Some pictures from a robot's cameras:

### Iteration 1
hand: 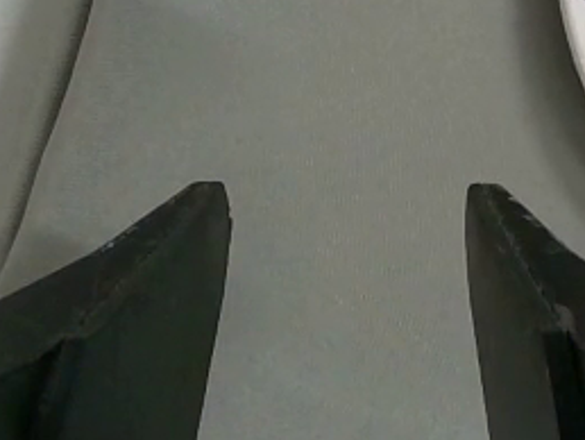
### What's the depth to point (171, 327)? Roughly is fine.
It's roughly 12 cm from the lens.

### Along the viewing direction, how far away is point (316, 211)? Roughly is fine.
Looks like 24 cm.


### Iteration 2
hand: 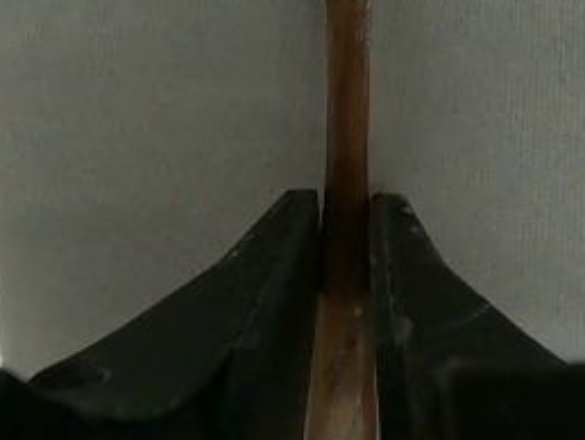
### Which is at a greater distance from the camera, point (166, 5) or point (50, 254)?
I think point (50, 254).

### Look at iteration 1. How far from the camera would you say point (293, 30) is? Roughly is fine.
24 cm.

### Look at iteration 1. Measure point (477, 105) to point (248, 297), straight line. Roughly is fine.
The distance is about 9 cm.

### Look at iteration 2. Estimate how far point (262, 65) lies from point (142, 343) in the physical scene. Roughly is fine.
The distance is about 9 cm.

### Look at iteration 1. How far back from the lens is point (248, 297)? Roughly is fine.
23 cm from the camera.

